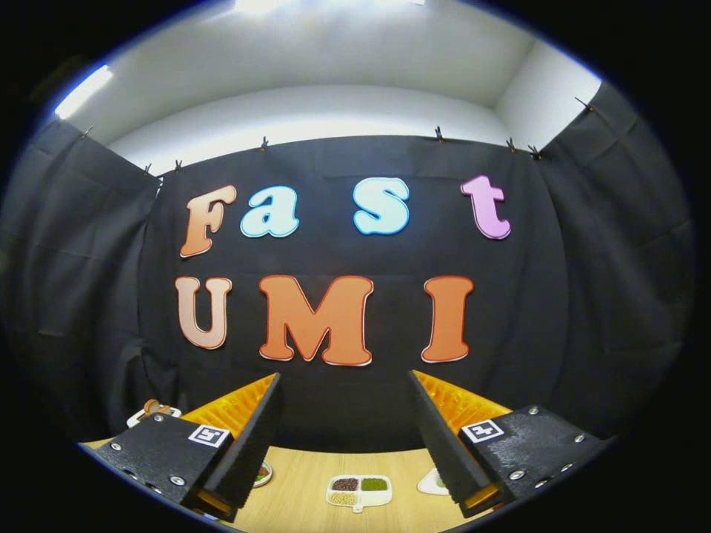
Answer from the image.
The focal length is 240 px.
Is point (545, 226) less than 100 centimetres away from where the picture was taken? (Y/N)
Y
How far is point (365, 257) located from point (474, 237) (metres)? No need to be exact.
That's roughly 0.36 metres.
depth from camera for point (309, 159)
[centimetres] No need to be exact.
About 86 centimetres.
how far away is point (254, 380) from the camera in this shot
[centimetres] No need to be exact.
Roughly 69 centimetres.
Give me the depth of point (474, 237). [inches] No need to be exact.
I'd say 28 inches.
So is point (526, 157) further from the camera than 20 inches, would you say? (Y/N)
Y
